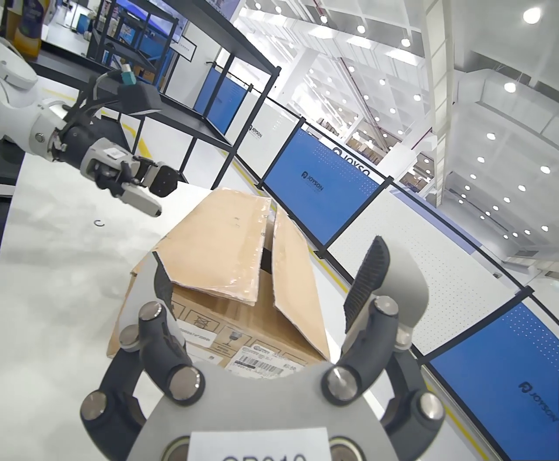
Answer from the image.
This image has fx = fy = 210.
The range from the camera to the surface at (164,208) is 55 cm.
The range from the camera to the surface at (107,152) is 27 cm.
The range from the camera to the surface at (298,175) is 292 cm.
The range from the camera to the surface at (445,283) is 185 cm.
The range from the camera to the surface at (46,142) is 24 cm.
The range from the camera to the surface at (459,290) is 178 cm.
